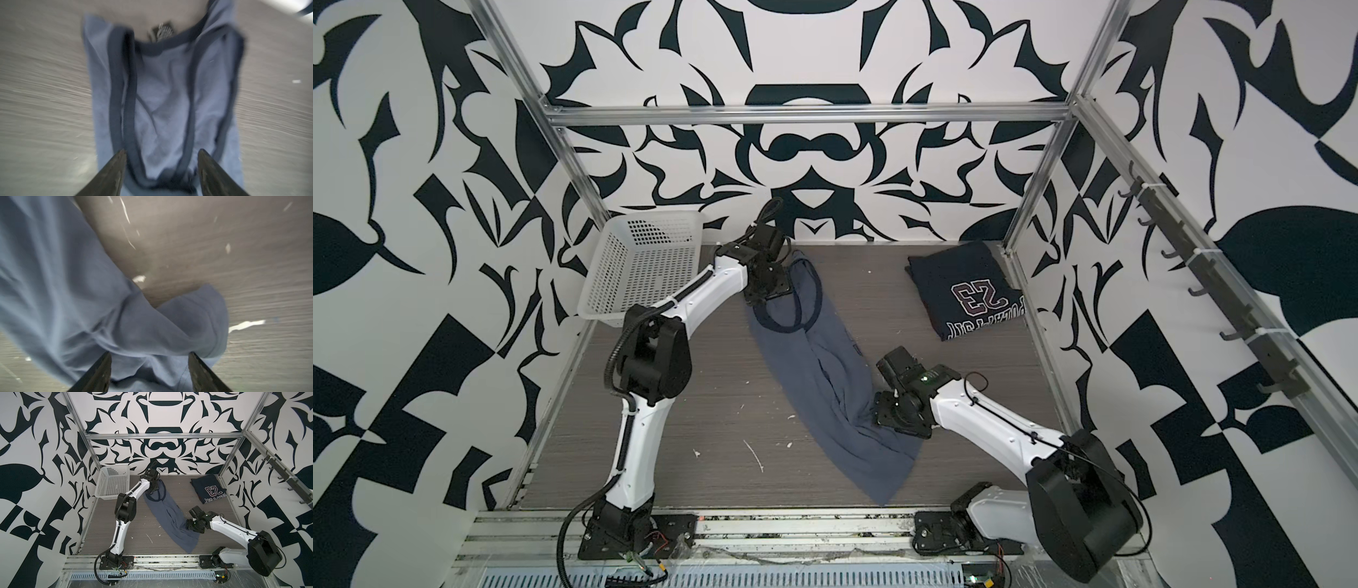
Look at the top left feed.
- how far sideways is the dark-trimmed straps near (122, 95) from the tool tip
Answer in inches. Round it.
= left 2
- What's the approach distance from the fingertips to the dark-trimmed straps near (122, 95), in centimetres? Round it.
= 7
